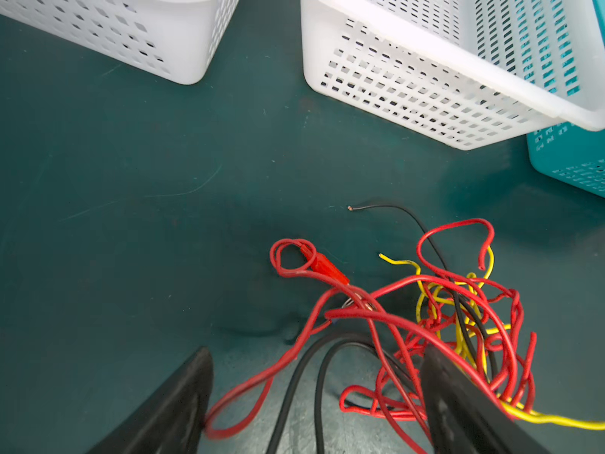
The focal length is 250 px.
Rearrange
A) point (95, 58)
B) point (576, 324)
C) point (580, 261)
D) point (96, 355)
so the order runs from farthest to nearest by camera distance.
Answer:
point (580, 261) → point (576, 324) → point (95, 58) → point (96, 355)

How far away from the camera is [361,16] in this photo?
13.6 cm

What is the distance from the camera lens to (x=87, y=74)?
198 mm

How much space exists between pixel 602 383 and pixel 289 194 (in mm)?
340

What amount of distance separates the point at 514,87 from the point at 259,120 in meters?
0.185

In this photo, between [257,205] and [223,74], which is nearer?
[257,205]

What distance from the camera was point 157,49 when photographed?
0.560 feet

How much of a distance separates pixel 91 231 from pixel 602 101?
377 mm

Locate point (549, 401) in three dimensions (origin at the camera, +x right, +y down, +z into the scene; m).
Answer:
(0.216, 0.142, 0.215)

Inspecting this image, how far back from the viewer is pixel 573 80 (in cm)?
20.1

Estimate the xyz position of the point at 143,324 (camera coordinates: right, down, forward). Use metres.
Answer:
(-0.099, 0.056, 0.167)

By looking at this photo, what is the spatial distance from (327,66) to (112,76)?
0.168m

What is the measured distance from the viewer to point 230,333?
176mm

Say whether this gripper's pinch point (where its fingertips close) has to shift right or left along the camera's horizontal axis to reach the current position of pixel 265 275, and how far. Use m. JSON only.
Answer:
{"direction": "left", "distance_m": 0.031}

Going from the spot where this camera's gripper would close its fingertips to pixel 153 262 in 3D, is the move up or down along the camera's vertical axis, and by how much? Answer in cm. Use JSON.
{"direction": "up", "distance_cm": 2.6}

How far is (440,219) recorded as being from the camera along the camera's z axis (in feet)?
0.784

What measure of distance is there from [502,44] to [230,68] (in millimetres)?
303

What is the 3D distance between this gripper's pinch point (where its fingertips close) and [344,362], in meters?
0.105

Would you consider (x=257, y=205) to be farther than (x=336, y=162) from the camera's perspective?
No

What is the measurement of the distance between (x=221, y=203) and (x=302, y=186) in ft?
0.215

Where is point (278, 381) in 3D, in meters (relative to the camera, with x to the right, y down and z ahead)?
(-0.015, 0.096, 0.175)

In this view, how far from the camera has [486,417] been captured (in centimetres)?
6.2

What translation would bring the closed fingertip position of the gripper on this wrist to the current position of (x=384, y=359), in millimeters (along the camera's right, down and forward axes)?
(47, 29, 63)

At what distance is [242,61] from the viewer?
0.234 metres

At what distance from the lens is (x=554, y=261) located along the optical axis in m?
0.258

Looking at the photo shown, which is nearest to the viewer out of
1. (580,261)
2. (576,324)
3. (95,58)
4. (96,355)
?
(96,355)

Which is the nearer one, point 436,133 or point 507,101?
point 507,101
